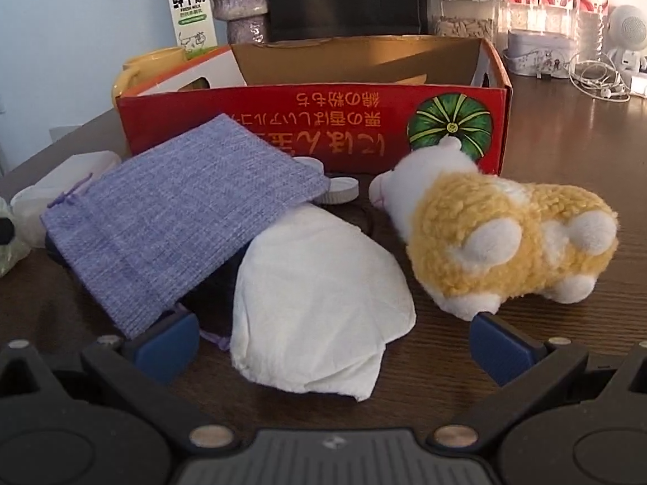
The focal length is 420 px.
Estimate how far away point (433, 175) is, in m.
0.192
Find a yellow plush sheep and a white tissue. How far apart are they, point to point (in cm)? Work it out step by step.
Yellow plush sheep: pixel (485, 241), depth ≈ 14.8 cm
White tissue: pixel (323, 296), depth ≈ 17.5 cm
Gap in the image plane ≈ 6.6 cm
Depth gap = 17.5 − 14.8 = 2.7 cm
Straight-line distance = √(gap in the image plane² + depth gap²) = √(6.6² + 2.7²) = 7.1 cm
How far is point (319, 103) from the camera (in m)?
0.285
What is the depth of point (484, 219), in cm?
15.0
